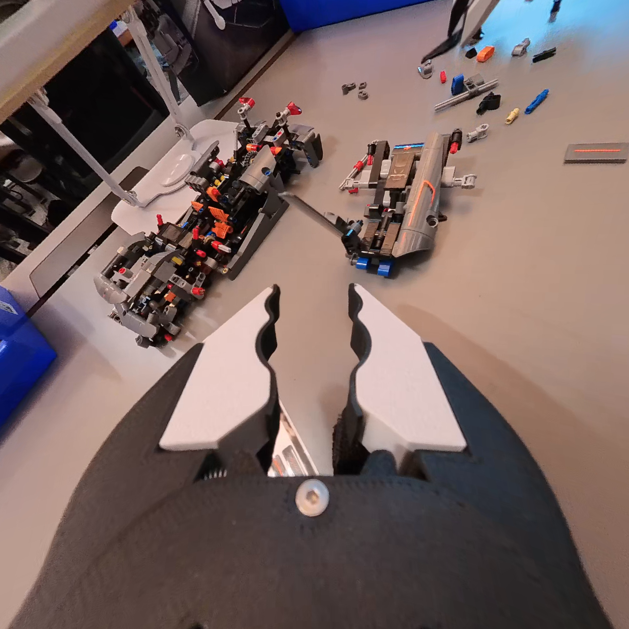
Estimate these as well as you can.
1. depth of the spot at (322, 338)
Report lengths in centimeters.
20.0
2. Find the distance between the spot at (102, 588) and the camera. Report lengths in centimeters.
3.9
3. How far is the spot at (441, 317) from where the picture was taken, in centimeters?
17.6
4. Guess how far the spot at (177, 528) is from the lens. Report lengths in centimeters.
4.5
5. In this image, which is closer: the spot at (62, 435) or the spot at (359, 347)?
spot at (359, 347)
